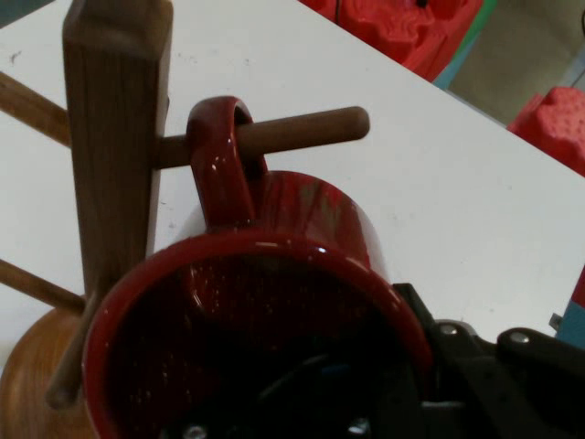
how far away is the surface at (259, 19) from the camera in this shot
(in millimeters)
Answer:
Approximately 650 millimeters
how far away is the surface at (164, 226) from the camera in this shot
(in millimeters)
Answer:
Approximately 476 millimeters
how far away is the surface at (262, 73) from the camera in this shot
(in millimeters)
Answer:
Approximately 604 millimeters
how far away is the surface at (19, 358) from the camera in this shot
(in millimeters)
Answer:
Approximately 379 millimeters
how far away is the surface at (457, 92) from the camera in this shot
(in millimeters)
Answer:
Approximately 1511 millimeters
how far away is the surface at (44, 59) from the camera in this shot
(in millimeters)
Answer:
Approximately 551 millimeters
